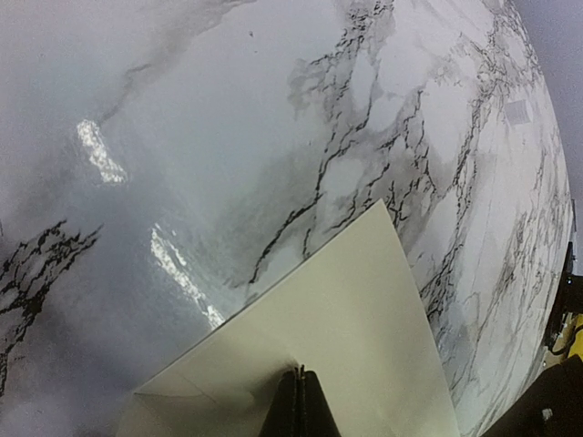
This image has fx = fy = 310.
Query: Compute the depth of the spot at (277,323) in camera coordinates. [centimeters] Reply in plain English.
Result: Seen from the camera, the spot at (277,323) lies at a depth of 9.4 cm.
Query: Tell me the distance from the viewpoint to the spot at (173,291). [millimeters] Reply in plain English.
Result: From the viewpoint of this photo, the spot at (173,291) is 77 mm away.
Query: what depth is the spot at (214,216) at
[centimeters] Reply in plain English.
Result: The depth of the spot at (214,216) is 8.4 cm.
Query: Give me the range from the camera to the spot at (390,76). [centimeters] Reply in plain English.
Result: The depth of the spot at (390,76) is 12.3 cm.
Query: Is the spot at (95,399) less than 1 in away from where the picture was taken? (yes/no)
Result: No.
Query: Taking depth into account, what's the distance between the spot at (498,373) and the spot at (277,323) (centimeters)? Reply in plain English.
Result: The estimated distance from the spot at (277,323) to the spot at (498,373) is 23.8 cm.
